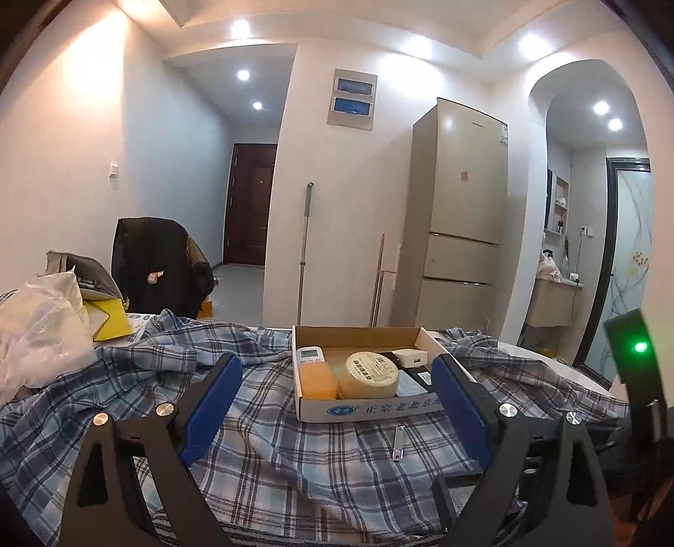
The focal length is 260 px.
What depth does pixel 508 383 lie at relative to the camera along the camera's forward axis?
352mm

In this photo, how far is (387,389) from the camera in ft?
0.883

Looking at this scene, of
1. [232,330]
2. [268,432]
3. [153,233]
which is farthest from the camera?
[153,233]

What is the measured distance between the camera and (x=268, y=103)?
2.718m

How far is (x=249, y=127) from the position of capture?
370.9 centimetres

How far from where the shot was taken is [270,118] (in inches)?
129.99

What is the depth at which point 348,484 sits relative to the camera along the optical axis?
0.185 meters

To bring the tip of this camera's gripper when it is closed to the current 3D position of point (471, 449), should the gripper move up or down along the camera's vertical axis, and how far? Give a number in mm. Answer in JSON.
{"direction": "down", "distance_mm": 19}

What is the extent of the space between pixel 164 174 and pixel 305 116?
1.572m

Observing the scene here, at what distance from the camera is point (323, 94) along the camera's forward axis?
149.2cm

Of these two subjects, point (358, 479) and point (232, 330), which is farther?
point (232, 330)

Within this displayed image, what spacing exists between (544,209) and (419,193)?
1.008 metres

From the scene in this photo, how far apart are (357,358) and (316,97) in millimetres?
1860

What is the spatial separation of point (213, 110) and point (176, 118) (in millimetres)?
1054

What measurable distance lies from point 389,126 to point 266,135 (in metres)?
3.039

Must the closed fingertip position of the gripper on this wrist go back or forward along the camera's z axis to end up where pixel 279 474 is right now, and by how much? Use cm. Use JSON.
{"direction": "forward", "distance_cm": 5.5}

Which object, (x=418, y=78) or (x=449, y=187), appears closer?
(x=449, y=187)

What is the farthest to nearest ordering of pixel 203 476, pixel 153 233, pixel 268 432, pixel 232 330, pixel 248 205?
pixel 248 205
pixel 153 233
pixel 232 330
pixel 268 432
pixel 203 476

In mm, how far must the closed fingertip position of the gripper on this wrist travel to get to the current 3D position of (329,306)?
1731

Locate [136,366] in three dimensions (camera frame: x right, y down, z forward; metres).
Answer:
(-0.256, 0.105, 0.246)

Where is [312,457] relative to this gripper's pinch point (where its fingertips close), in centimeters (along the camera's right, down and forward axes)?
(-2.3, 13.7, 8.5)

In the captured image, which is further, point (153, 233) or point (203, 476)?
point (153, 233)

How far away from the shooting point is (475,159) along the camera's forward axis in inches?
47.44

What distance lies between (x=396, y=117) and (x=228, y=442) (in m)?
2.008

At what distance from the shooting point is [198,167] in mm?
2741

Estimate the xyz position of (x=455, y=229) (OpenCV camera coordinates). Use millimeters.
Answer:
(659, -303, 1308)

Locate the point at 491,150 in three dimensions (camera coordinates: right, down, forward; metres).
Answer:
(0.923, -0.796, 1.192)
